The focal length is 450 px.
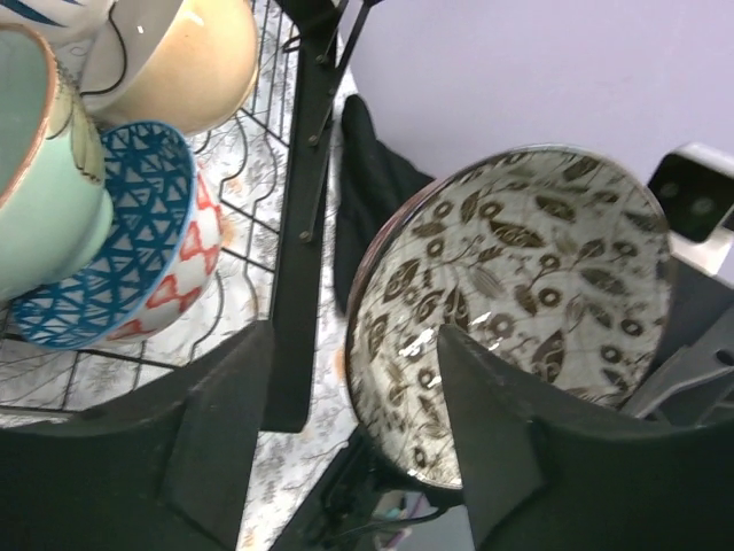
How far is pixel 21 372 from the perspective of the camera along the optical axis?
230mm

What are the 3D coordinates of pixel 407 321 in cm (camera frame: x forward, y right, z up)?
(17.7, 1.9, -1.7)

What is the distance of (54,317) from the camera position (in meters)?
0.218

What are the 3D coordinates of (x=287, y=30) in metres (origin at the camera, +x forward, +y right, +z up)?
(0.479, -0.076, 0.268)

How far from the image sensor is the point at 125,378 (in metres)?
0.277

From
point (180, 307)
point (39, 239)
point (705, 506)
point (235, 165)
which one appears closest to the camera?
point (705, 506)

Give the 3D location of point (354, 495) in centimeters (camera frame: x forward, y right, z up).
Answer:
(44.4, -0.3, -21.4)

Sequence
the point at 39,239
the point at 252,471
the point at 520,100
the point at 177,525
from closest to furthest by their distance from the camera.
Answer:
the point at 177,525, the point at 252,471, the point at 39,239, the point at 520,100

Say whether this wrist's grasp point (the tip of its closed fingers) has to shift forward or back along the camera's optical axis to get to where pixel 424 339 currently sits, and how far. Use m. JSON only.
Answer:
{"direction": "forward", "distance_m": 0.032}

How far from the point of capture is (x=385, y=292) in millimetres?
166

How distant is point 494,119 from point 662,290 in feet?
1.603

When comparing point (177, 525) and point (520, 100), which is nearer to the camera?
point (177, 525)

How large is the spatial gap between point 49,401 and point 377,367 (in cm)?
19.2

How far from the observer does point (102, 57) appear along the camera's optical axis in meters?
0.283

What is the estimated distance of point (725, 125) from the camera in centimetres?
48.8

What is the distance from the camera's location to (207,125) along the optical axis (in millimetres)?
264

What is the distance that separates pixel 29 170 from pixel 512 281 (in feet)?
0.567

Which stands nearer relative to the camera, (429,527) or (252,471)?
(252,471)

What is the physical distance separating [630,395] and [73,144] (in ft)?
0.713

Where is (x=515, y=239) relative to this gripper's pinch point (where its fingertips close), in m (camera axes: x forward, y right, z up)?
(0.023, 0.062, 0.033)

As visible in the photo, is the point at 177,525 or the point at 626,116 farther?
the point at 626,116

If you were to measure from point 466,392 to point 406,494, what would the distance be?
1.607ft

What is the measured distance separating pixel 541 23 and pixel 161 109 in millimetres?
485

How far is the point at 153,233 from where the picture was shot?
0.258m

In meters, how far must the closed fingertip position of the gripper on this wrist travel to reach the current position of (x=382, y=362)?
0.024

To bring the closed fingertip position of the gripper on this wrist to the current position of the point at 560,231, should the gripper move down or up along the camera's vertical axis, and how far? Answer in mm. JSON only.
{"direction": "up", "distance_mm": 36}

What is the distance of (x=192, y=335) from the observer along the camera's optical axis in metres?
0.318
